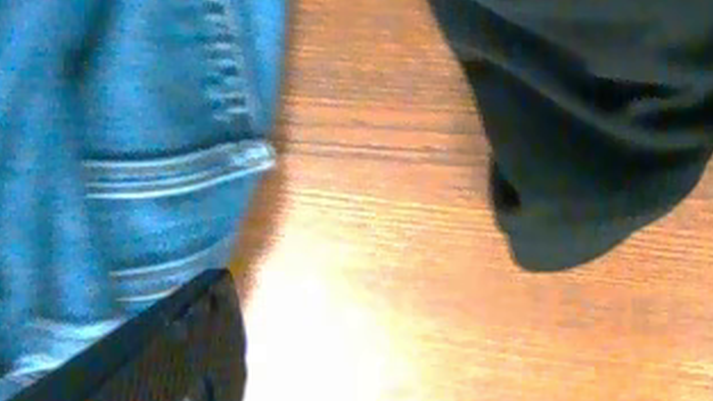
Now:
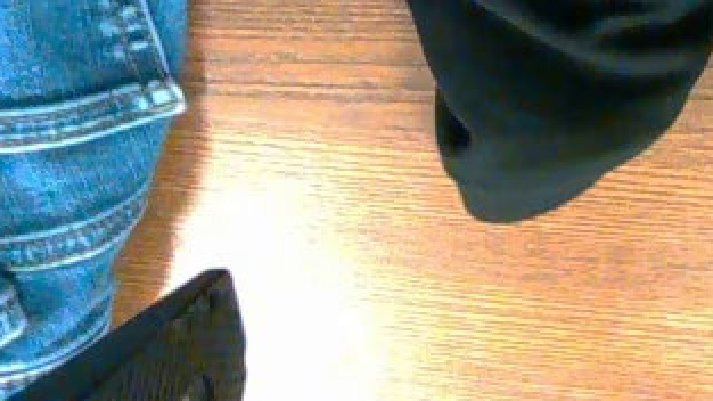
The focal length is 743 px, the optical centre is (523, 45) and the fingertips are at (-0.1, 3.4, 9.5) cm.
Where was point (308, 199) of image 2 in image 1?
[371, 247]
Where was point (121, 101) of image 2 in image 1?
[220, 157]
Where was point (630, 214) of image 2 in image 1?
[653, 269]
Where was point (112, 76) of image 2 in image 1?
[214, 135]
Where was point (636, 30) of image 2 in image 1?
[662, 112]
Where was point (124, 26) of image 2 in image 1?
[227, 93]
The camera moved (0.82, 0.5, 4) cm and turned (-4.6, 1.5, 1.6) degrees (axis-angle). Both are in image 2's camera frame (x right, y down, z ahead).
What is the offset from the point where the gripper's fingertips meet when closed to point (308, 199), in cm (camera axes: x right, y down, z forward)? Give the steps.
Match in image 1: (371, 247)
Lens distortion: small
With the camera's turn undone = (371, 247) rotated by (4.6, -1.5, -1.6) degrees = (358, 189)
Shift in x = 358 - 308 = 50 px
Pixels from centre = 358 - 523 = -165 px
Depth = (focal length · move right - pixels from centre · move ahead) / shift = (743 · 0.82 - (-165) · 4) / 50 = (609.26 - (-660)) / 50 = 1269.26 / 50 = 25.4 cm
Right of the camera = (x - centre x) · depth / focal length = (308 - 523) · 25.4 / 743 = -7.3 cm
Down from the camera = (y - centre y) · depth / focal length = (199 - 45) · 25.4 / 743 = 5.3 cm
From the fingertips = (right, down, depth) - fingertips = (-7.3, 5.3, 25.4) - (-0.1, 3.4, 9.5) = (-7.2, 1.9, 15.9) cm
Between the fingers? no
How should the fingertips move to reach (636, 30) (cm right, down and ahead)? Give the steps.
Match in image 1: (662, 112)
Lens distortion: small
With the camera's turn undone = (662, 112) rotated by (4.6, -1.5, -1.6) degrees = (642, 48)
Shift in y = 48 - 30 = 18 px
Pixels from centre = 48 - 45 = 3 px
Depth = (focal length · move down - pixels from centre · move ahead) / shift = (743 · 0.5 - 3 · 4) / 18 = (371.5 - 12) / 18 = 359.5 / 18 = 20.0 cm
Right of the camera = (x - centre x) · depth / focal length = (636 - 523) · 20.0 / 743 = 3.0 cm
Down from the camera = (y - centre y) · depth / focal length = (30 - 45) · 20.0 / 743 = -0.4 cm
From the fingertips = (right, down, depth) - fingertips = (3.0, -0.4, 20.0) - (-0.1, 3.4, 9.5) = (3.1, -3.8, 10.5) cm
Between the fingers? no
